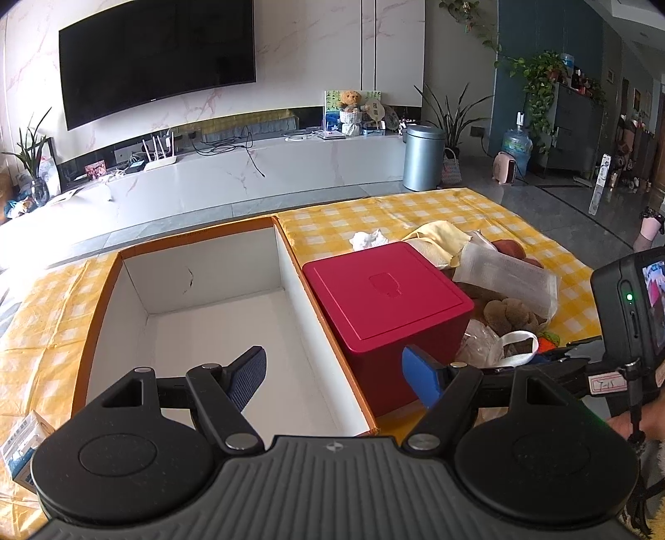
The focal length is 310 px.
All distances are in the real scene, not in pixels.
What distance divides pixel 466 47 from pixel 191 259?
2.533 meters

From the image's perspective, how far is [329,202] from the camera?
1678mm

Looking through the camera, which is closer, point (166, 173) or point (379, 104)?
point (166, 173)

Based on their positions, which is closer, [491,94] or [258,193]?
[258,193]

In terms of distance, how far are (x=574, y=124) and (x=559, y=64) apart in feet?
2.153

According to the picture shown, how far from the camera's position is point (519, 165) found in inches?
87.95

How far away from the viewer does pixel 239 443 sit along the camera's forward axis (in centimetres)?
5.9

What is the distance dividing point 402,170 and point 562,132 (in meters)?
1.848

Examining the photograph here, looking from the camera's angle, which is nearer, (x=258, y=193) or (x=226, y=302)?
(x=226, y=302)

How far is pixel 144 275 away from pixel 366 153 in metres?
1.685

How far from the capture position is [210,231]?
348mm

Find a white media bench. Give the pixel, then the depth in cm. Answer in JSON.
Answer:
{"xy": [249, 175], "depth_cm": 162.5}

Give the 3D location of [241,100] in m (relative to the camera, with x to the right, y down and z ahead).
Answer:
(-0.543, -1.047, 1.579)

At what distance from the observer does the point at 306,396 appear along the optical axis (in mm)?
295

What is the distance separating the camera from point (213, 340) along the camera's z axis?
35.0 cm

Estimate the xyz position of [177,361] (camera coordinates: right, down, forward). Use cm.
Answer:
(-18.1, 9.9, 32.1)

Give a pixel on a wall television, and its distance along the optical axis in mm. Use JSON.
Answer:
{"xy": [158, 57], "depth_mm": 1156}

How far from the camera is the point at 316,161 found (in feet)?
5.625

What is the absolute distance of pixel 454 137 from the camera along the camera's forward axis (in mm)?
1952
